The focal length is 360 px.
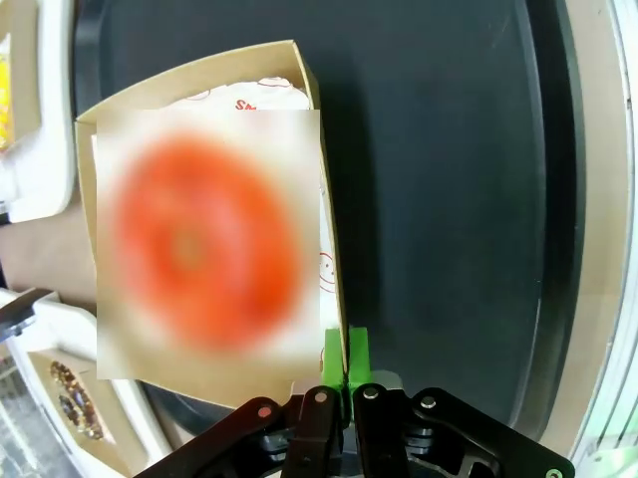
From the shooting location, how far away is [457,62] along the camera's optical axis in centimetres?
13.1

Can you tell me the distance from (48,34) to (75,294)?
0.760ft

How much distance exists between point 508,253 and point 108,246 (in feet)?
0.61

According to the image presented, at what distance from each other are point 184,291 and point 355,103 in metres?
0.11

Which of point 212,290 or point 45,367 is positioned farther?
point 45,367

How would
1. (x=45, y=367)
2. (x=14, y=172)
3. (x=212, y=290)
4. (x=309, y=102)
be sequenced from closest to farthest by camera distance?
(x=309, y=102) → (x=212, y=290) → (x=14, y=172) → (x=45, y=367)

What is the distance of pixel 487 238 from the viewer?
5.84 inches

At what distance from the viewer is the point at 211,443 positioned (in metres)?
0.08

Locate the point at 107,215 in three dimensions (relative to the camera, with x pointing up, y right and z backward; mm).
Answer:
(14, -102, -153)

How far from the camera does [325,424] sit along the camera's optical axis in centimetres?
8.6

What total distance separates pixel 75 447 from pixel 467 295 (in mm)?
584

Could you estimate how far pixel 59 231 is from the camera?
257 mm

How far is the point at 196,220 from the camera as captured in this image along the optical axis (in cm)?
14.3

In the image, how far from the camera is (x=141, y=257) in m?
0.15

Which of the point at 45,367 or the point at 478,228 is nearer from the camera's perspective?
the point at 478,228

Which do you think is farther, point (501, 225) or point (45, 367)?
point (45, 367)

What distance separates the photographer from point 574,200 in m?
0.12

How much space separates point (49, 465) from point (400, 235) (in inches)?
23.40

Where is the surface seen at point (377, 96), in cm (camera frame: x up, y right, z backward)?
(6.5, 2.5, -14.7)

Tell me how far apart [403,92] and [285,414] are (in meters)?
0.13

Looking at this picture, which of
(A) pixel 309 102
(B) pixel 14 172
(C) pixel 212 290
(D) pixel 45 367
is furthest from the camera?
(D) pixel 45 367

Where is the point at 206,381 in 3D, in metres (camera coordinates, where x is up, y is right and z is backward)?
(-0.065, -0.053, -0.157)

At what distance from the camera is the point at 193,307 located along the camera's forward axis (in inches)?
5.91
